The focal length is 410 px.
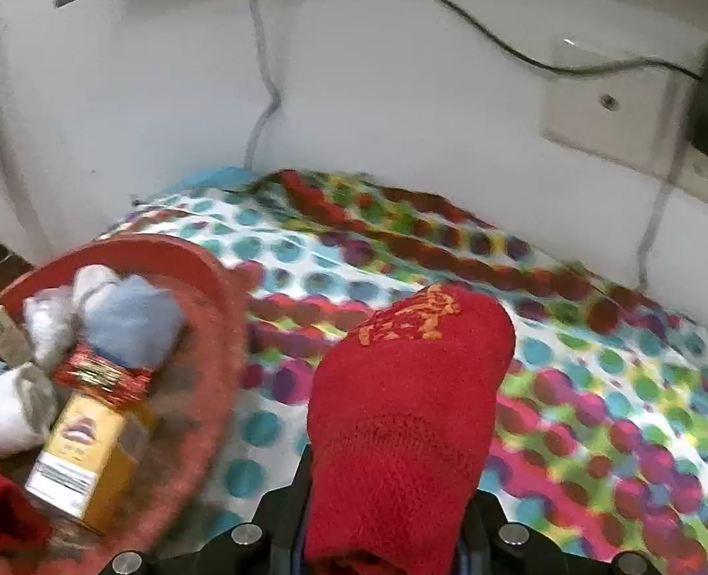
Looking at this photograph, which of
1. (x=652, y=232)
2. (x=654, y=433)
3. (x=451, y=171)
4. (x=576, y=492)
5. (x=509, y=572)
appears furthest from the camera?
(x=451, y=171)

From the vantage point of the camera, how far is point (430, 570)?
61 mm

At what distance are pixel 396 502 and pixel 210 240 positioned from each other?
31.7 centimetres

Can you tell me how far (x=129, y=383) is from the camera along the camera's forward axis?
0.197m

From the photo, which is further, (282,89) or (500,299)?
(282,89)

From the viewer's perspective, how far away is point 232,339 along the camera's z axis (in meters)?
0.226

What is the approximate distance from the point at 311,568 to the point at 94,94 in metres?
0.712

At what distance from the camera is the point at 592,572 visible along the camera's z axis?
0.184 ft

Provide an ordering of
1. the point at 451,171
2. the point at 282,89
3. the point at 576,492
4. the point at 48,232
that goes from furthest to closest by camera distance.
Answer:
1. the point at 48,232
2. the point at 282,89
3. the point at 451,171
4. the point at 576,492

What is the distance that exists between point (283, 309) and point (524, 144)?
0.226 metres

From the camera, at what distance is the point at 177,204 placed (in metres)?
0.395

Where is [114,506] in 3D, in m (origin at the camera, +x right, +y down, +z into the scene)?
(-0.138, 0.115, 0.173)

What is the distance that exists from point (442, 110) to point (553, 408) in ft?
0.791

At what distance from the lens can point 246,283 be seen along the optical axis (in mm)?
320

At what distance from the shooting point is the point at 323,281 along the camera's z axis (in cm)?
31.7

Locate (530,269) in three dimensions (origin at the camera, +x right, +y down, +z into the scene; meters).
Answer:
(0.146, -0.019, 0.317)

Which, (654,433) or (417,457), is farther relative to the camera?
(654,433)

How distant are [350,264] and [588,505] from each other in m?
0.249

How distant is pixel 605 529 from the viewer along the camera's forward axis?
156 mm

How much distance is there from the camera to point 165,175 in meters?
0.532

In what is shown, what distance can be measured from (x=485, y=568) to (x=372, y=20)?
355mm

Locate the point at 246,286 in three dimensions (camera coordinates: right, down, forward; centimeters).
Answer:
(-8.6, -0.2, 31.8)

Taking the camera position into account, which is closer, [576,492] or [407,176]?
[576,492]
